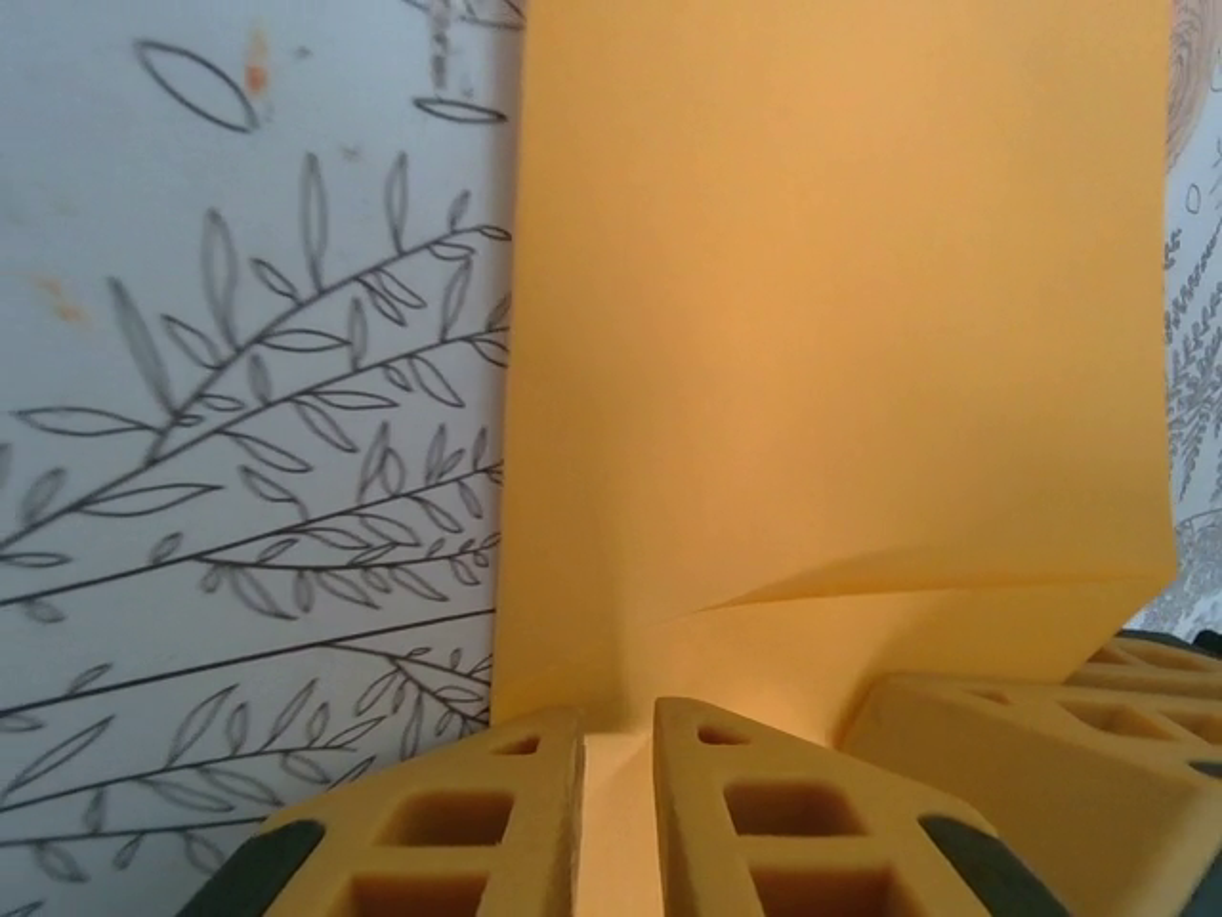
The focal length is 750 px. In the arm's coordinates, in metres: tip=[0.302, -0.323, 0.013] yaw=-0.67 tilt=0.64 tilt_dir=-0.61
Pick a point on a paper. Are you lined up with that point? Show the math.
Paper: at (841, 344)
Where the gripper would land, going straight down: (610, 731)
Error right in the picture ~ 0.038 m
Error up in the picture ~ 0.043 m
Picture right, in the arm's axes = (cos(yaw), sin(yaw)) = (cos(-0.67), sin(-0.67)) = (0.784, -0.621)
Picture up, in the arm's axes = (-sin(yaw), cos(yaw)) = (0.621, 0.784)
Move = error right * picture right + error up * picture up = 0.038 * (0.784, -0.621) + 0.043 * (0.621, 0.784) = (0.056, 0.010) m
Goal = tip + move = (0.302, -0.323) + (0.056, 0.010) = (0.358, -0.313) m
Length of the move = sqrt(0.056**2 + 0.010**2) = 0.057 m
Lined up (within 0.02 m)? 0.057 >= 0.02, so no
